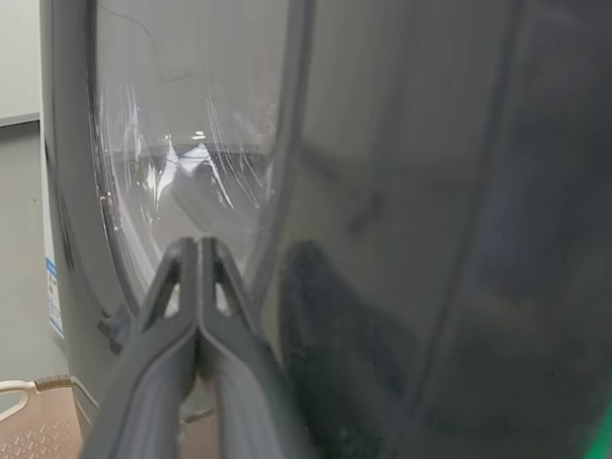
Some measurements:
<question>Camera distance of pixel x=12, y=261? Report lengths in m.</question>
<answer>0.763</answer>
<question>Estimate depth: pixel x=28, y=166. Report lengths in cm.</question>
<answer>104.3</answer>
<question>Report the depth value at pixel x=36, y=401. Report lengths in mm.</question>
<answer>419</answer>
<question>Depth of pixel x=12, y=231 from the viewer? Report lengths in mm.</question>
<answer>827</answer>
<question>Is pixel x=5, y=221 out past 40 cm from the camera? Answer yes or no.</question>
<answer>yes</answer>
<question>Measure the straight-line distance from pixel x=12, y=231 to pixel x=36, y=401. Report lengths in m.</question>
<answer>0.527</answer>
